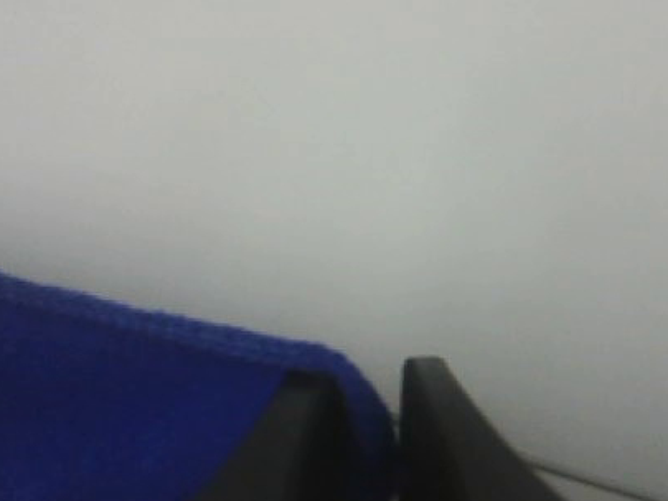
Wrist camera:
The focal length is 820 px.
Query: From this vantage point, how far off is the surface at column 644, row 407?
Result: around 8.3 inches
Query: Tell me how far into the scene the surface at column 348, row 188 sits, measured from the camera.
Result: around 9.1 inches
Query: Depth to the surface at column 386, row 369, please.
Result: around 8.2 inches
